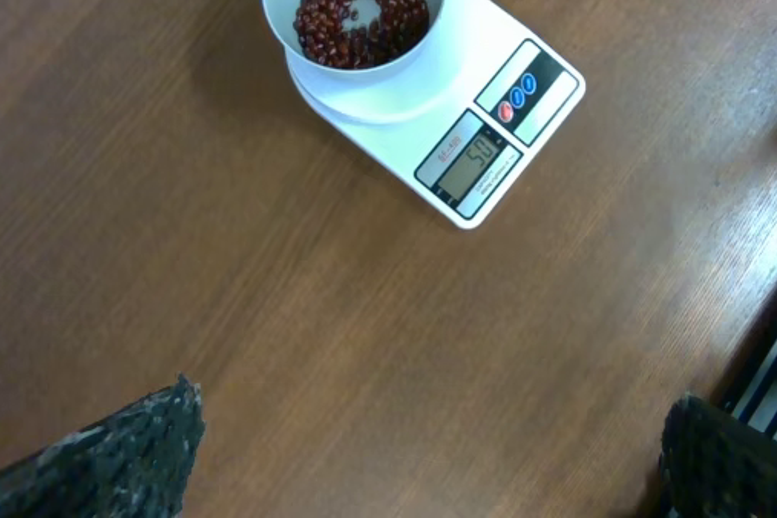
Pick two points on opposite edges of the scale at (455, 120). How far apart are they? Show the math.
Real size ≈ 15.3 cm
Opposite edges: (370, 156), (492, 4)
Size in the image = √((492 − 370)² + (156 − 4)²) = 195 px
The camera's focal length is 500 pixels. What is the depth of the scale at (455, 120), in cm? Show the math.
Depth = focal length × real size ÷ size in the image = 500 × 15.3 ÷ 195 = 39.2 cm
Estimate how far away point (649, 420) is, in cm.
37.2
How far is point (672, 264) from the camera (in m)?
0.39
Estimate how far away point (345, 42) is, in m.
0.36
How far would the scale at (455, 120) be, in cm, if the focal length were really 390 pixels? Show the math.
Depth = focal length × real size ÷ size in the image = 390 × 15.3 ÷ 195 = 30.6 cm
